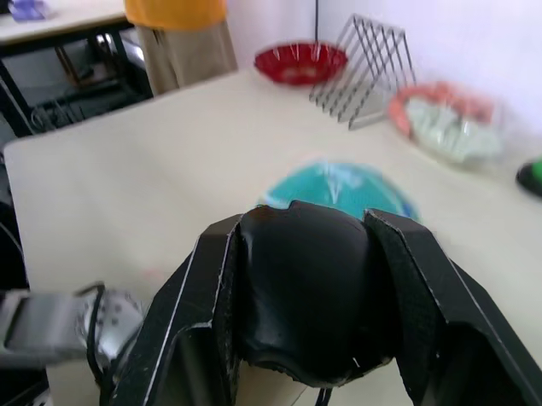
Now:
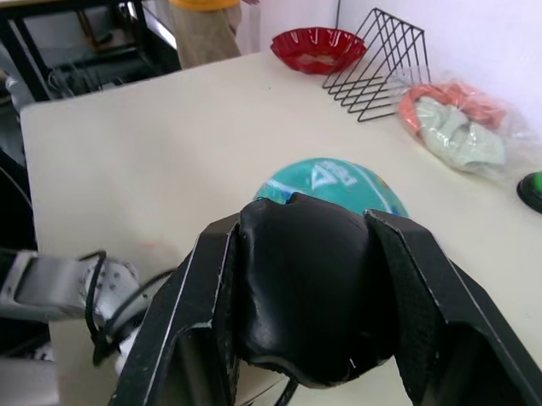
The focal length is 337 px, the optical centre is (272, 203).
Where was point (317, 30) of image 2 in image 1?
[297, 45]
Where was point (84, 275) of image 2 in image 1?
[82, 311]
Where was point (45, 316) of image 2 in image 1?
[41, 362]
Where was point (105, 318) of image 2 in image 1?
[109, 358]
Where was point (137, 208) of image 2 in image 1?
[133, 236]
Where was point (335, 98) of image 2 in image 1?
[323, 108]
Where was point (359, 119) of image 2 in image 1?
[350, 126]
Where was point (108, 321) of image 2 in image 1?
[113, 361]
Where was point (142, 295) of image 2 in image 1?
hidden
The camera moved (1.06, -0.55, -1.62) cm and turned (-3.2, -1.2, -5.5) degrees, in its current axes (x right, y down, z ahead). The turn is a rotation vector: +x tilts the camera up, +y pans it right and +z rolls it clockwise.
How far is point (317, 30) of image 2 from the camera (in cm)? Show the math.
Match in image 1: (297, 45)
Lens distortion: small
Without the rotation = (297, 45) rotated by (3.2, 1.2, 5.5) degrees = (321, 25)
Disparity in y = 25 - 30 = -5 px, too small to triangulate
Estimated depth ≈ 92.2 cm
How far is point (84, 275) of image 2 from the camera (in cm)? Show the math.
Match in image 1: (82, 311)
Lens distortion: small
Without the rotation = (82, 311) rotated by (3.2, 1.2, 5.5) degrees = (86, 272)
Disparity in y = 272 - 275 = -3 px, too small to triangulate
Estimated depth ≈ 32.1 cm
